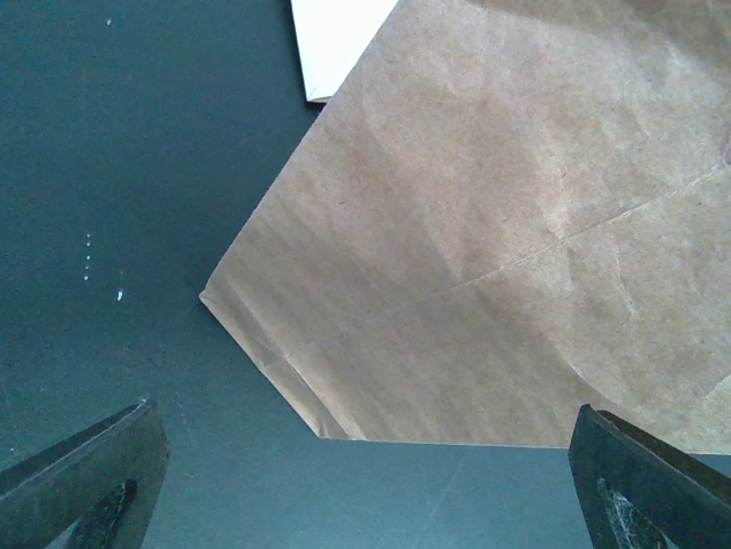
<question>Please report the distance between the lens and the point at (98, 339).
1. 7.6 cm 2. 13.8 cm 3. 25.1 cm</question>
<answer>3</answer>
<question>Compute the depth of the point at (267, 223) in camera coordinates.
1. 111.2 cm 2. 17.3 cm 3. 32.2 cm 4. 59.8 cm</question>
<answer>2</answer>
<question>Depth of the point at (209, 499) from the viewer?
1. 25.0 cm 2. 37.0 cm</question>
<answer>1</answer>
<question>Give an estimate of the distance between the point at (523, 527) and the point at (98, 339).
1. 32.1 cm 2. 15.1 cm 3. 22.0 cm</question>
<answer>1</answer>
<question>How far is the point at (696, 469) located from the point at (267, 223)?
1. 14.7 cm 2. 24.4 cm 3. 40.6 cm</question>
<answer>1</answer>
